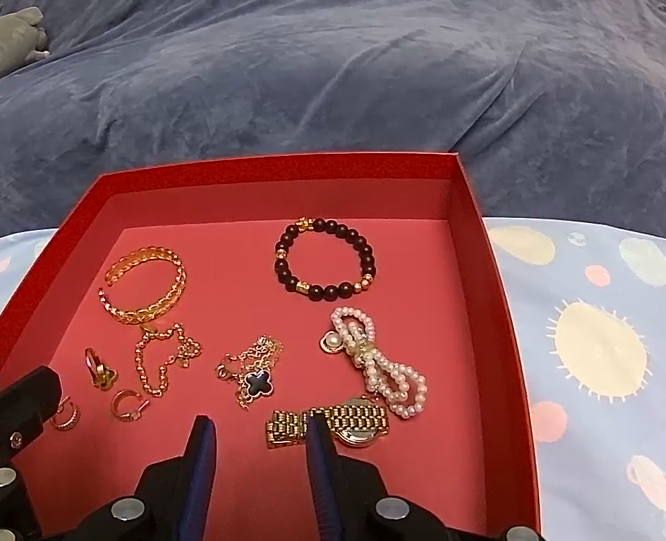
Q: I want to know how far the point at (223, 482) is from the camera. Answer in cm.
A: 16.3cm
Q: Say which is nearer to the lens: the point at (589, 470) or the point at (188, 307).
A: The point at (589, 470)
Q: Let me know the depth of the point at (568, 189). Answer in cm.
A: 65.6cm
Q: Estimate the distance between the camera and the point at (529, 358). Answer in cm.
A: 20.5cm
